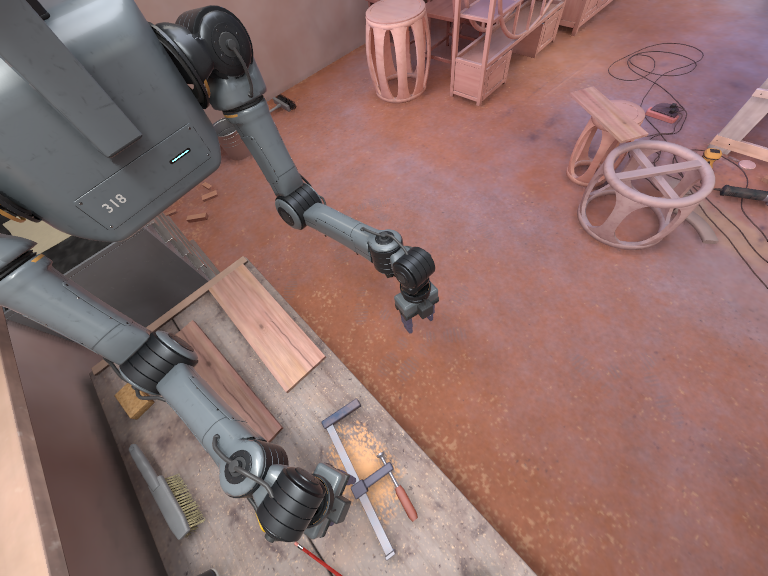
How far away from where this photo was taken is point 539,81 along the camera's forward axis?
279.6 centimetres

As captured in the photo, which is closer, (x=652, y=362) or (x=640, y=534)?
(x=640, y=534)

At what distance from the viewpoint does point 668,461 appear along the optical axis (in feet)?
4.360

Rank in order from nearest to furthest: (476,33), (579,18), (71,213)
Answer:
(71,213) → (579,18) → (476,33)

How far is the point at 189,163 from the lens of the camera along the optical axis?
578 millimetres

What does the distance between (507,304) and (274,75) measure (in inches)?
125.09

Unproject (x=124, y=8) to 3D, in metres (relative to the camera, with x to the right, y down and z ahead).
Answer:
(-0.363, -0.391, 0.433)

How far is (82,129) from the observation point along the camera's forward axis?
1.376 ft

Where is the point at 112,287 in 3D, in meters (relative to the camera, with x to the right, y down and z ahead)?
(-0.964, -0.002, 1.098)

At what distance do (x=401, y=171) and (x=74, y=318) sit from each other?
227.0cm

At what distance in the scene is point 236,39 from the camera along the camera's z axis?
1.767 ft

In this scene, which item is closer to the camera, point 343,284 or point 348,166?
point 343,284

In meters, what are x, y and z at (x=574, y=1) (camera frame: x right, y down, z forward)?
(1.803, -2.712, 2.927)

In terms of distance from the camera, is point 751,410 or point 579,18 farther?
point 579,18

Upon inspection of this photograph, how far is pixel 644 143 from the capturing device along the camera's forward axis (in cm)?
173.9

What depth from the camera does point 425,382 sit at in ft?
5.309

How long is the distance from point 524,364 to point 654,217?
132.5 centimetres

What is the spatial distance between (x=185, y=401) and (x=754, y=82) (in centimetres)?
418.0

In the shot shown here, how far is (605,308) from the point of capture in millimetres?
1693

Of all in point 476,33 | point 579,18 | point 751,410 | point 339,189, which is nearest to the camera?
point 751,410

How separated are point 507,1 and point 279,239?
2.488 metres

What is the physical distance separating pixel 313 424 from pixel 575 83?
342.0 cm

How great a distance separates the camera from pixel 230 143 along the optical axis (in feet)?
8.559
